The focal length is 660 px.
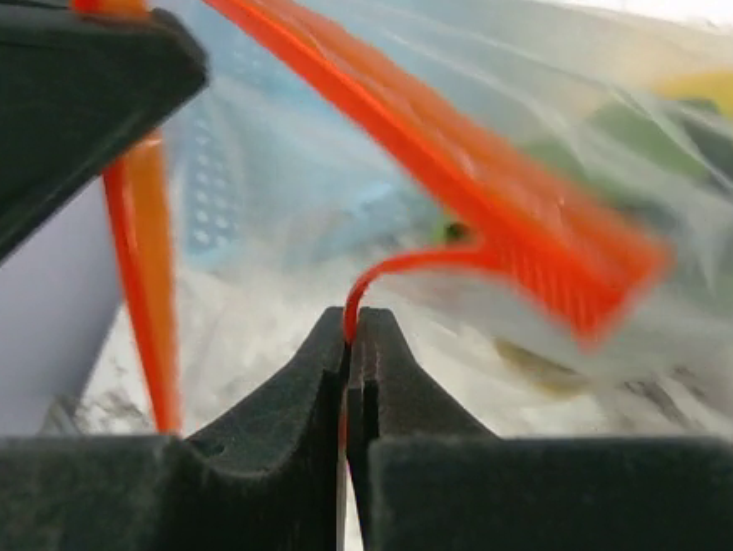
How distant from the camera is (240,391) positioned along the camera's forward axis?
0.512 metres

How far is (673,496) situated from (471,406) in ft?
1.156

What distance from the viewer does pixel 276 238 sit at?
513 mm

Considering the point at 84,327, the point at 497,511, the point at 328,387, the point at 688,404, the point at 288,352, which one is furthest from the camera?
the point at 84,327

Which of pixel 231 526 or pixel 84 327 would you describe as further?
pixel 84 327

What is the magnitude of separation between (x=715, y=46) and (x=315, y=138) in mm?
283

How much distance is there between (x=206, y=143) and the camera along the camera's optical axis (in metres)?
0.531

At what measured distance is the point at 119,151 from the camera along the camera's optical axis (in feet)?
0.395

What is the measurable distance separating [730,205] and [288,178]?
319 mm

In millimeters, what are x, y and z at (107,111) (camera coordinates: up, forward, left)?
(29, 116, 46)

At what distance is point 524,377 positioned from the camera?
0.357 metres

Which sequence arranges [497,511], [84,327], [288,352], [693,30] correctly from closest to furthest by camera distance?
[497,511] < [693,30] < [288,352] < [84,327]

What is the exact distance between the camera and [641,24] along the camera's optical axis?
343 millimetres

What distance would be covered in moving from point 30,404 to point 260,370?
13.05 inches

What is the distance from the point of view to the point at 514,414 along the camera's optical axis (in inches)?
14.09

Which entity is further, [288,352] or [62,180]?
[288,352]

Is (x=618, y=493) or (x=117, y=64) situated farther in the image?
(x=117, y=64)

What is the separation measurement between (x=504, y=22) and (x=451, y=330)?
196 mm

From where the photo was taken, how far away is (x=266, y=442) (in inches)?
3.00

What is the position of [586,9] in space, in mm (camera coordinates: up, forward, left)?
(153, 365, -126)

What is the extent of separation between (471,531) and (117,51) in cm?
10.6

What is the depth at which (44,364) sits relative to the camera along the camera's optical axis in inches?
26.70

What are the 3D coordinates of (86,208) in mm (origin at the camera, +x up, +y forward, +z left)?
(64, 633, 268)
